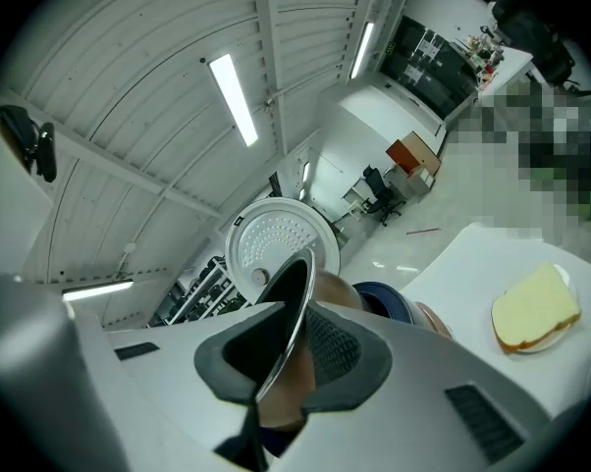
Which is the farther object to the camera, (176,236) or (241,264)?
(176,236)

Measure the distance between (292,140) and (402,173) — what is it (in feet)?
8.158

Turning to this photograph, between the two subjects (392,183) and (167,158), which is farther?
(392,183)

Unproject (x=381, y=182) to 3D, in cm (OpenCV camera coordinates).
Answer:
(167.9, -104.0, 253.3)

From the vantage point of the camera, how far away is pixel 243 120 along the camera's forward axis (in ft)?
4.423

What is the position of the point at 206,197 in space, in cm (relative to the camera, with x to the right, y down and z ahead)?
(-166.8, -70.2, 248.3)

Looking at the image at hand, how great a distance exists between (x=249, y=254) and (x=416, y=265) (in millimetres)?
1696

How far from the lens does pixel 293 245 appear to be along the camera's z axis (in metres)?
0.317

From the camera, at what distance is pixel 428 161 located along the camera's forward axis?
6.473 feet

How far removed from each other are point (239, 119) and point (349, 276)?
2836 millimetres

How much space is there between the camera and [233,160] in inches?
90.61

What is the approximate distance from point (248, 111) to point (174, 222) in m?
2.188

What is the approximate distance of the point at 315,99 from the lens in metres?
2.403

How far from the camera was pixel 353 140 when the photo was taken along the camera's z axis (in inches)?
109.98

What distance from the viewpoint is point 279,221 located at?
31.8 cm

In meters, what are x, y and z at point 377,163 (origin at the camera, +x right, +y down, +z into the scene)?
(1.811, -1.587, 2.792)

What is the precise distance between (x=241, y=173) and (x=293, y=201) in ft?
9.780

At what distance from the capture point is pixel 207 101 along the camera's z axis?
1.144 m

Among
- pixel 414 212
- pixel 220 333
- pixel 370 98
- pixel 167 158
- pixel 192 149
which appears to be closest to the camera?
pixel 220 333

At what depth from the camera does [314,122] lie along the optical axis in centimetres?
308.1

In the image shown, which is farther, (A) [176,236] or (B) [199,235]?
(B) [199,235]

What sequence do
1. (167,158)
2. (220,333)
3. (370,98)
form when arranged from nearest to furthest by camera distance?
(220,333), (167,158), (370,98)

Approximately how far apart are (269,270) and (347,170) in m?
4.139
